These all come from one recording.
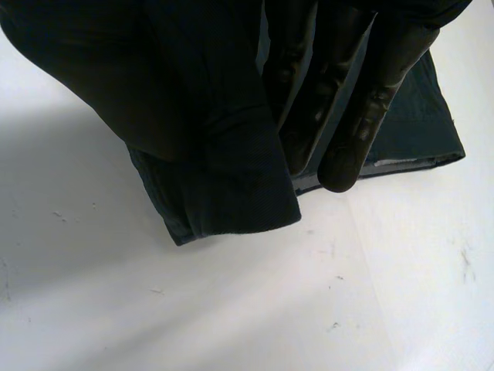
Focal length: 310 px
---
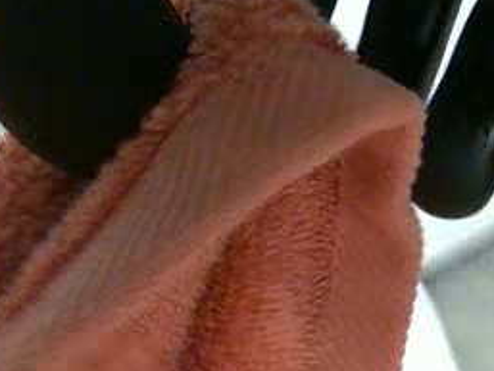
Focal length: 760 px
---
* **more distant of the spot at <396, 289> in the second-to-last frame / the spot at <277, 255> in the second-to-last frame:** The spot at <396, 289> in the second-to-last frame
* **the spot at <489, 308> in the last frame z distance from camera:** 77.2 centimetres
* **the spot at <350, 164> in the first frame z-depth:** 11.8 centimetres
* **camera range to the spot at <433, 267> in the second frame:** 83.8 centimetres
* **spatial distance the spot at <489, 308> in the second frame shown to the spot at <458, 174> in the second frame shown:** 69.5 centimetres
